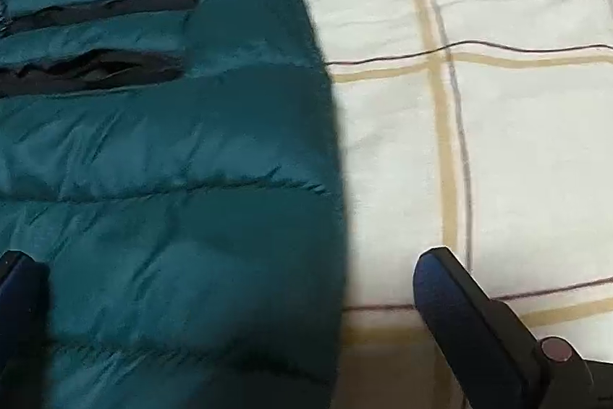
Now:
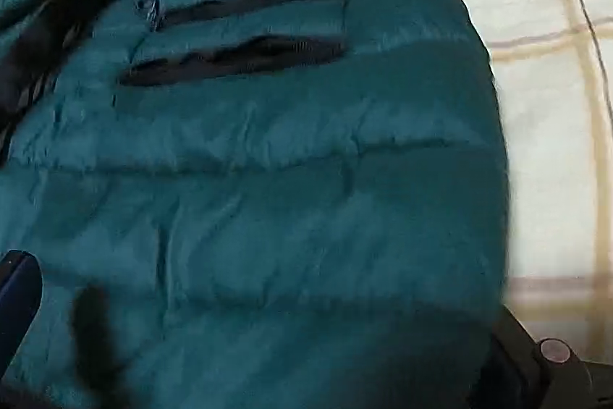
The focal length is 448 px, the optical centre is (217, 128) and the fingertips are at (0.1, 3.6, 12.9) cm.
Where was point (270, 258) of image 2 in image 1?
[96, 297]
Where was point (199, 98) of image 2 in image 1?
[33, 115]
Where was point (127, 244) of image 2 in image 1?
out of view
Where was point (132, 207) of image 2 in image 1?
out of view
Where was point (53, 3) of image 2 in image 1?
out of view
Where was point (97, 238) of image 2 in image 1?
out of view
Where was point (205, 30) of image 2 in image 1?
[47, 39]
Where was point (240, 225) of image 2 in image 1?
[68, 259]
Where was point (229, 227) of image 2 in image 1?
[58, 261]
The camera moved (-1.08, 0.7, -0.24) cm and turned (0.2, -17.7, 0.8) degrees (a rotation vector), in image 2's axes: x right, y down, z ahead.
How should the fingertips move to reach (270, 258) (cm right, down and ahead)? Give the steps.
In image 1: (96, 297)
Lens distortion: too large to triangulate
Estimated depth ≈ 10.4 cm
Right of the camera = (x - centre x) · depth / focal length = (270 - 217) · 10.4 / 448 = 1.2 cm
Down from the camera = (y - centre y) · depth / focal length = (258 - 128) · 10.4 / 448 = 3.0 cm
From the fingertips = (right, down, depth) - fingertips = (1.2, 3.0, 10.4) - (0.1, 3.6, 12.9) = (1.1, -0.6, -2.5) cm
Would the fingertips close on that exact spot? maybe
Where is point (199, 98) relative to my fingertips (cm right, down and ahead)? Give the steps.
In image 1: (33, 115)
Lens distortion: too large to triangulate
Estimated depth ≈ 16.4 cm
Right of the camera = (x - centre x) · depth / focal length = (199 - 217) · 16.4 / 448 = -0.7 cm
Down from the camera = (y - centre y) · depth / focal length = (98 - 128) · 16.4 / 448 = -1.1 cm
From the fingertips = (right, down, depth) - fingertips = (-0.7, -1.1, 16.4) - (0.1, 3.6, 12.9) = (-0.8, -4.7, 3.5) cm
Would the fingertips close on that exact spot? no
